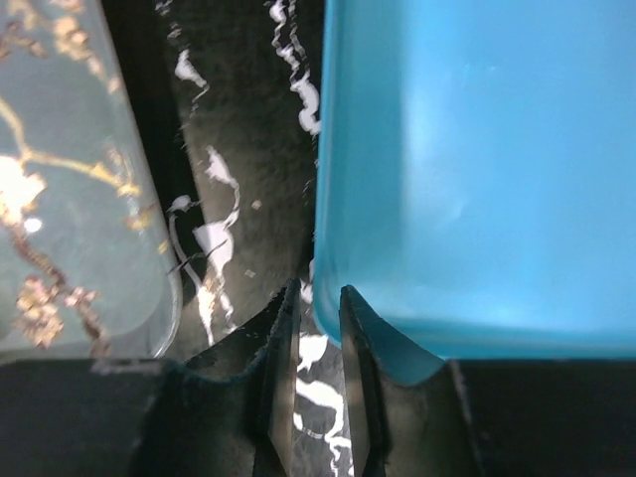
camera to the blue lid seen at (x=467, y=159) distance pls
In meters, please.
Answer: About 0.139 meters from the camera.
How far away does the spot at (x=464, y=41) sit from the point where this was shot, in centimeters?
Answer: About 12.4 centimeters.
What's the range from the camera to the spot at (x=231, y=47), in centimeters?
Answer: 12.6 centimeters, roughly.
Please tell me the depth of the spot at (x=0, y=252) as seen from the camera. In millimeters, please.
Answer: It's roughly 147 millimeters from the lens.
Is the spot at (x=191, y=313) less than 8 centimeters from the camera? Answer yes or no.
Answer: no
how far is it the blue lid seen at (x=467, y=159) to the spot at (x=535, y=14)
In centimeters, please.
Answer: roughly 4.8 centimeters
